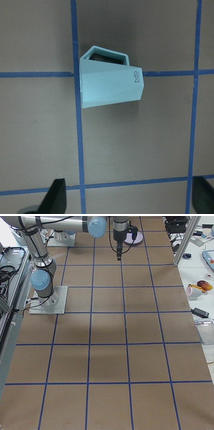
<question>lateral offset of the cup at column 110, row 85 from the gripper fingers? I need it in inches. Number only. Positive means right.</question>
<answer>-0.6</answer>
<question>What distance is the cup at column 110, row 85 from the camera at? I need it in inches. Number only.</question>
<answer>13.2</answer>
